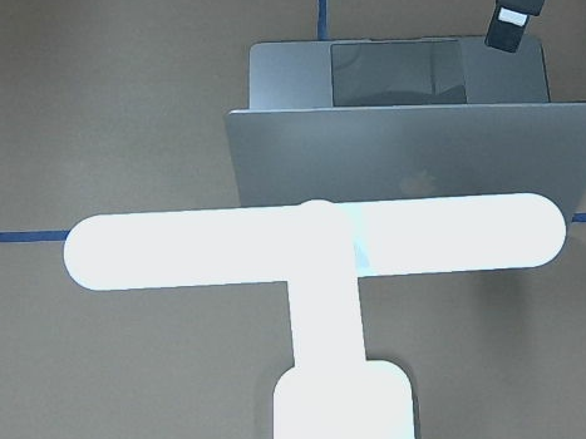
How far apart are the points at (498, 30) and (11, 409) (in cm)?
54.5
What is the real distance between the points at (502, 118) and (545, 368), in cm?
26.2
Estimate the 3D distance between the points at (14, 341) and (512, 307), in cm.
45.5
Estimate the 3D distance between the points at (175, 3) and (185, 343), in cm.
36.1
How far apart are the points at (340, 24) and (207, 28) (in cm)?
14.1
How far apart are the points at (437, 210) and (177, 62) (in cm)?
49.6
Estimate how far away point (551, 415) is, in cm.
77.3
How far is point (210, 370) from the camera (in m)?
0.78
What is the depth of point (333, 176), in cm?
72.2
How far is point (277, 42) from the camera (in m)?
0.92
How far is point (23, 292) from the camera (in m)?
0.80
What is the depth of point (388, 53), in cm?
90.4
